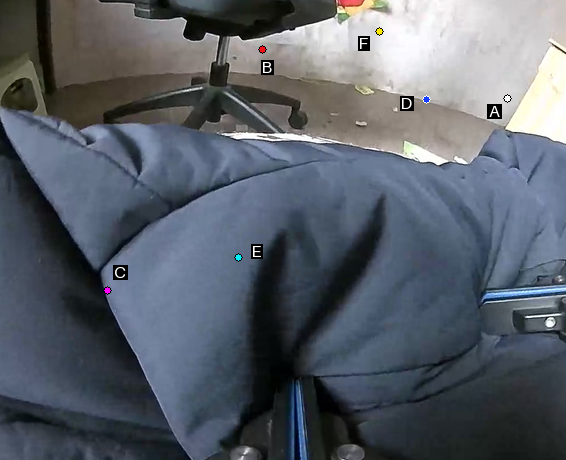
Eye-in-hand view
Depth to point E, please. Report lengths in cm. around 9 centimeters
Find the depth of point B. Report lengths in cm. around 145 centimeters
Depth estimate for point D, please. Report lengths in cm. around 184 centimeters
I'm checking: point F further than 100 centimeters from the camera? yes
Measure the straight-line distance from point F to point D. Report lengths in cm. around 55 centimeters
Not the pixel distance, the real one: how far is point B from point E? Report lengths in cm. around 160 centimeters
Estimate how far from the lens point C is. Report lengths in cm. around 9 centimeters
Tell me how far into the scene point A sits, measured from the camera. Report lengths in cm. around 192 centimeters
